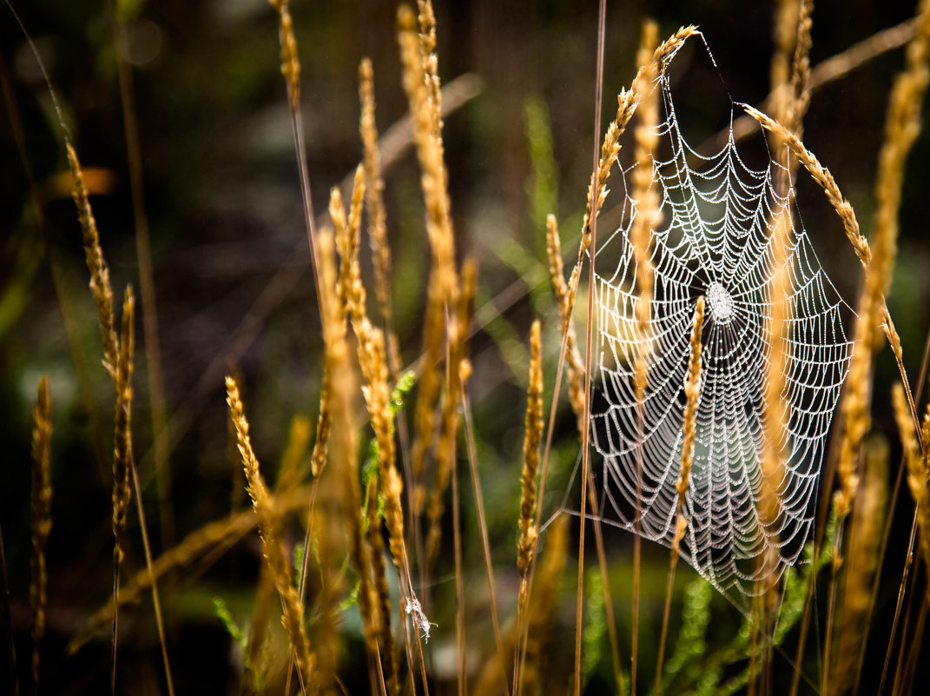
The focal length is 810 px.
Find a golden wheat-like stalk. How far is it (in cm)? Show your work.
Position in the image: (40, 516)
Edges: (37, 690), (42, 377)
Span in the image = √((42 − 37)² + (690 − 377)²) = 313 px
True span ≈ 14.0 cm
Distance = focal length × true span ÷ span in the image = 810 × 14.0 ÷ 313 = 36.2 cm
